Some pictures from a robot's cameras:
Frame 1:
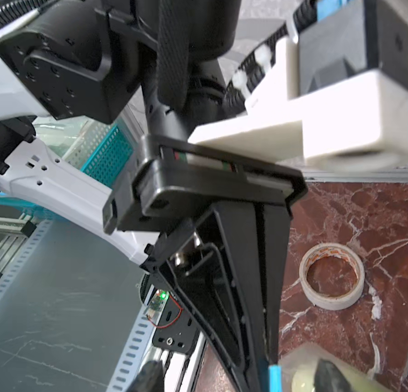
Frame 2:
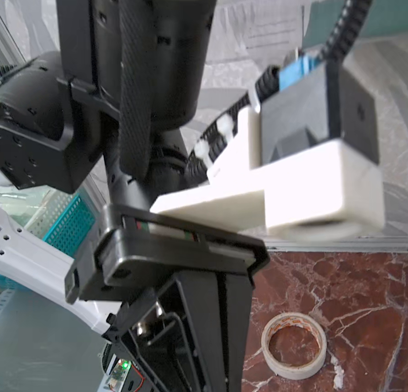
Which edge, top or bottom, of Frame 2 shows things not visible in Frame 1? Top
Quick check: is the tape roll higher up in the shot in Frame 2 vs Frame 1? No
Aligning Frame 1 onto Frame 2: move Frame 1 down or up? Down
